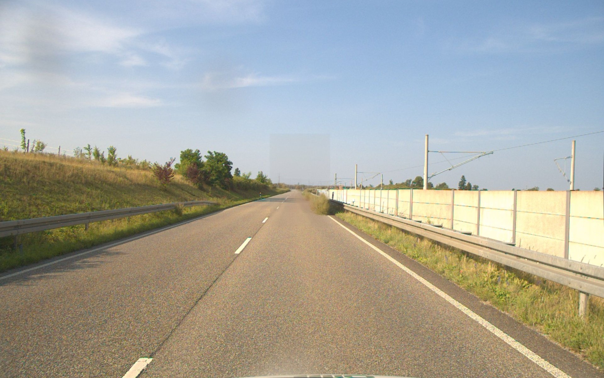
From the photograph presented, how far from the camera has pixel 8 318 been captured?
6.02 meters

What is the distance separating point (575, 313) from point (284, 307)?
3.53m

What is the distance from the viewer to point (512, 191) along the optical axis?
26661mm

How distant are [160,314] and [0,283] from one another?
384cm

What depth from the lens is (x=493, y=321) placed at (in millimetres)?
5981

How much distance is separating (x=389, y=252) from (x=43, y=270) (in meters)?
7.70

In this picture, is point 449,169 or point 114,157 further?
point 114,157

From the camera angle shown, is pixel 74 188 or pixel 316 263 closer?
pixel 316 263

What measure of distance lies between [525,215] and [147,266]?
2051 cm

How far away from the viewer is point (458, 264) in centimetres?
978

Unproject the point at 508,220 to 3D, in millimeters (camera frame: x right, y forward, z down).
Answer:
(10744, 27039, 1765)

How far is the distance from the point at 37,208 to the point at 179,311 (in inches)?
620

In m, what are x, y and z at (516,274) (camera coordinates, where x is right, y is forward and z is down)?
(3.38, 8.21, 1.36)

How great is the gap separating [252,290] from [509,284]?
12.7ft

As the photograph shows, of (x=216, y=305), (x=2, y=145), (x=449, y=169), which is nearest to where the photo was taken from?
(x=216, y=305)

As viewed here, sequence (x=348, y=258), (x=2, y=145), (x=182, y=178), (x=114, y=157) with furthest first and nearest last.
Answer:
(x=182, y=178) > (x=114, y=157) > (x=2, y=145) > (x=348, y=258)

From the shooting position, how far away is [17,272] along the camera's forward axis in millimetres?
9565

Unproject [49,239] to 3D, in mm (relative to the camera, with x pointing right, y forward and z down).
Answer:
(-6763, 13326, 1348)

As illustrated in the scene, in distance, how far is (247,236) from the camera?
17.2m

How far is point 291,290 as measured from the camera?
7.83m

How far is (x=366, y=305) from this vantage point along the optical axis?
6.86 meters

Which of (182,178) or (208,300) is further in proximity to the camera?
(182,178)

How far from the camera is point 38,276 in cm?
898
